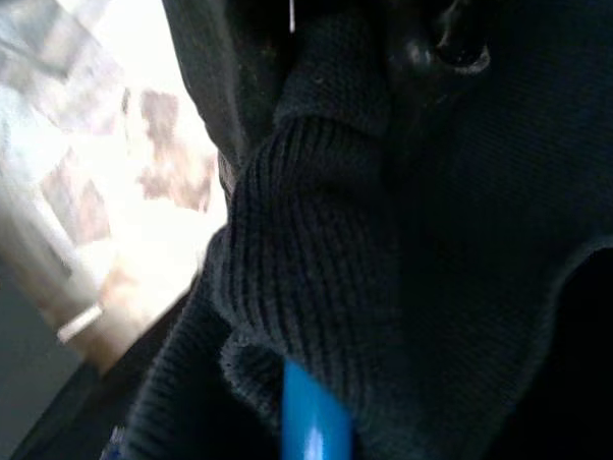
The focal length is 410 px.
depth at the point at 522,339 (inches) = 3.0
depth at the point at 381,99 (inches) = 2.3
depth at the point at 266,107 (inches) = 2.5
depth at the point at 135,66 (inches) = 37.9
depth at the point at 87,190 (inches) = 47.1
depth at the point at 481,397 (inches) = 2.8
